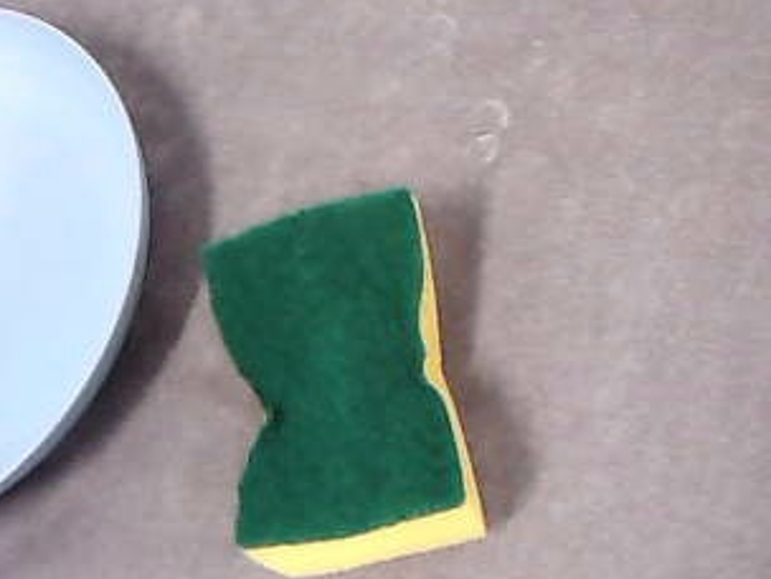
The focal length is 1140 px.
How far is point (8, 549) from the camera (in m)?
0.383
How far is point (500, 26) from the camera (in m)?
0.372
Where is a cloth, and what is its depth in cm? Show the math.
Pixel: (341, 377)
Endpoints: (295, 211), (368, 564)
Apparent size = √((368 - 295)² + (564 - 211)²) = 360 px
Physical size ≈ 10.6 cm
Depth = focal length · physical size / apparent size = 1140 · 10.6 / 360 = 33.6 cm
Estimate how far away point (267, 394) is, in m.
0.336
